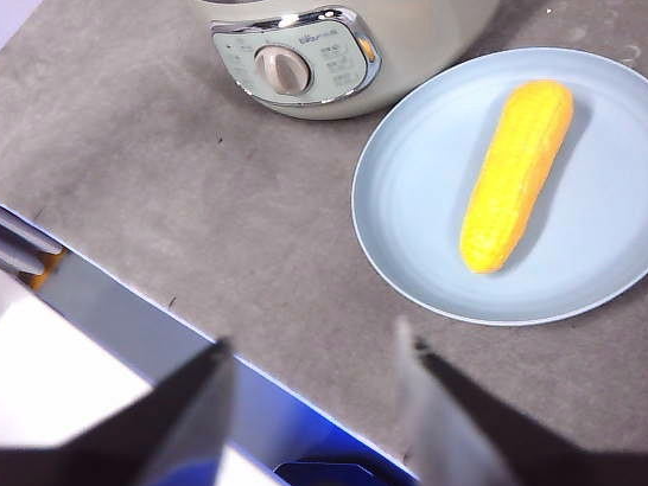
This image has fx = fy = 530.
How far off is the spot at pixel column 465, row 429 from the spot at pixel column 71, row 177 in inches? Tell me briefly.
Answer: About 21.4 inches, straight-line.
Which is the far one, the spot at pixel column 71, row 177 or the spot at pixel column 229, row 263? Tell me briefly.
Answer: The spot at pixel column 71, row 177, by depth.
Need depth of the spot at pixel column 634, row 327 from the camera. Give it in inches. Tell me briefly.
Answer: 11.3 inches or so.
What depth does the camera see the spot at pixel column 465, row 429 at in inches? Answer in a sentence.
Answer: It's about 3.5 inches away.
